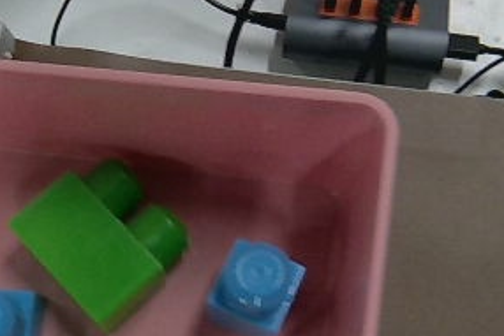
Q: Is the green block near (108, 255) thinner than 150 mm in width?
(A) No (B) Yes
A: (B) Yes
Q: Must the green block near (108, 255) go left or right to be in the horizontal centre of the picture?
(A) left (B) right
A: (B) right
